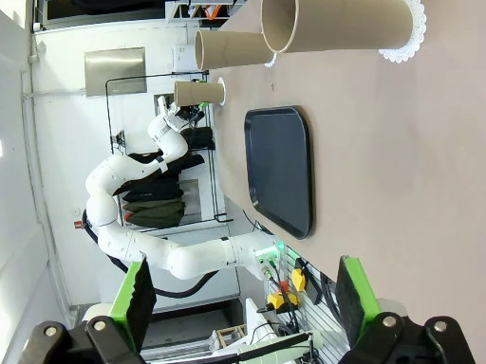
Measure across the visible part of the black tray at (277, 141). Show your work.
Physical span ≈ 26.4 cm
Opposite edges: (275, 108), (284, 228)
Span in pixels = √((284 − 275)² + (228 − 108)²) = 120 px
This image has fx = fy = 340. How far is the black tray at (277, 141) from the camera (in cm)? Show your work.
Depth = focal length × physical span / span in pixels = 340 × 26.4 / 120 = 74.8 cm
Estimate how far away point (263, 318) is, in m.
1.26
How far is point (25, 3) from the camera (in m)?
3.43
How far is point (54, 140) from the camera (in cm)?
409.7
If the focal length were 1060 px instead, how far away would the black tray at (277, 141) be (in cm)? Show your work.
Depth = focal length × physical span / span in pixels = 1060 × 26.4 / 120 = 233.2 cm
